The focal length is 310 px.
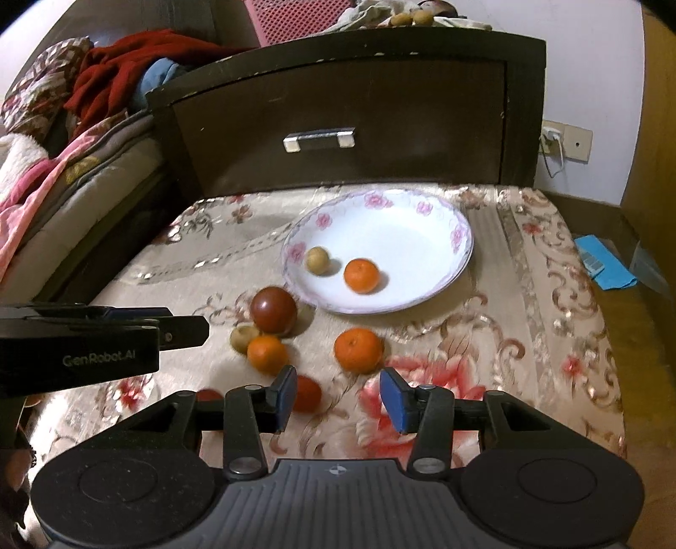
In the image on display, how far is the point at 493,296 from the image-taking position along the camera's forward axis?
24.8cm

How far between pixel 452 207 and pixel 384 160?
0.401ft

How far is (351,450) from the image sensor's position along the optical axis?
0.189 meters

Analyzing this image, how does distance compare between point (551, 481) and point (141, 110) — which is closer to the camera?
point (551, 481)

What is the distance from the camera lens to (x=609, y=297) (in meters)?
0.525

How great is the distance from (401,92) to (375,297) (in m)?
0.232

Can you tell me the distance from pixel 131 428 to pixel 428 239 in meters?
0.292

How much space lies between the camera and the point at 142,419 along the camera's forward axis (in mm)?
66

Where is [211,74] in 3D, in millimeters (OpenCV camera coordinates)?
(-167, -290, 305)

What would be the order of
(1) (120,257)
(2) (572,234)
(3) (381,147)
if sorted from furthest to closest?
(2) (572,234), (1) (120,257), (3) (381,147)

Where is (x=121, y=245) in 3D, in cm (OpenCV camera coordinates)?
(-32.5, -7.8, 37.8)

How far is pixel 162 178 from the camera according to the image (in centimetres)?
44.8

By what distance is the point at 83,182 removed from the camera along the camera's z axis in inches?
11.87

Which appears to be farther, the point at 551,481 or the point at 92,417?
the point at 92,417

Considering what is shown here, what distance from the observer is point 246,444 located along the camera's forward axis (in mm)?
63

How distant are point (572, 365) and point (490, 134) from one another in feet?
0.865

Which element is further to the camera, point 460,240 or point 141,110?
point 141,110

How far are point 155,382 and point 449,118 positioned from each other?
0.414 meters

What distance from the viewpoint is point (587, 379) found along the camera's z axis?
173 millimetres

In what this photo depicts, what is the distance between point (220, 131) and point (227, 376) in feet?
1.093

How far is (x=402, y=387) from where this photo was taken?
4.07 inches

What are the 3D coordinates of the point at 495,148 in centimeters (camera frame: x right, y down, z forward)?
(18.4, -17.6, 30.6)

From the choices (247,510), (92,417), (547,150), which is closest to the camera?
(247,510)
